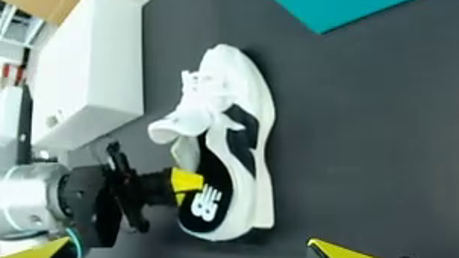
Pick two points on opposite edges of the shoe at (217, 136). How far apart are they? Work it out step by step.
Actual span ≈ 23.3 cm
Endpoints: (195, 73), (250, 229)
Apparent span = √((250 − 195)² + (229 − 73)²) = 165 px
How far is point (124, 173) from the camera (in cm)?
39.9
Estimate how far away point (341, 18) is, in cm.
37.5
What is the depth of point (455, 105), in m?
0.27
